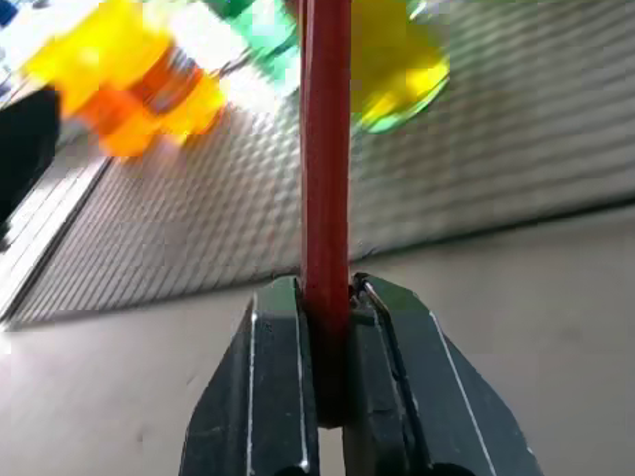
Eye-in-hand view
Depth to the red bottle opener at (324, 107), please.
81 mm.
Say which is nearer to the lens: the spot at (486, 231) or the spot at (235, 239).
The spot at (486, 231).
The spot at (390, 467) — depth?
60 mm.
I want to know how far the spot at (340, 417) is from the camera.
79 mm.
